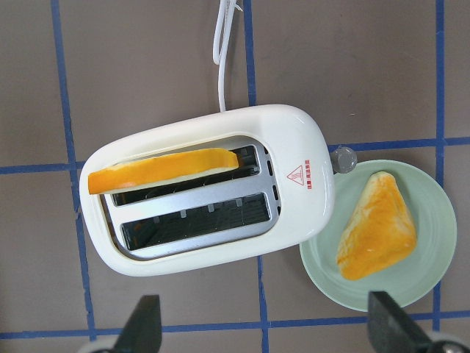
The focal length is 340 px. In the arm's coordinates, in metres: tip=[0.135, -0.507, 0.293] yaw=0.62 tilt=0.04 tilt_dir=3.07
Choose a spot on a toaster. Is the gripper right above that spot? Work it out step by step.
Toaster: pixel (260, 207)
Going straight down, the gripper lands at: (255, 232)
Offset right in the image ≈ 0.005 m
Offset up in the image ≈ 0.017 m
Image right, in the arm's axes = (cos(yaw), sin(yaw)) = (cos(0.62), sin(0.62)) = (0.814, 0.581)
Image up, in the arm's axes = (-sin(yaw), cos(yaw)) = (-0.581, 0.814)
Move = offset right * image right + offset up * image up = 0.005 * (0.814, 0.581) + 0.017 * (-0.581, 0.814) = (-0.006, 0.017) m
Target = tip + move = (0.135, -0.507) + (-0.006, 0.017) = (0.129, -0.490) m
Length of the move = sqrt((-0.006)^2 + 0.017^2) = 0.018 m
Lined up (within 0.02 m)? 0.018 < 0.02, so yes
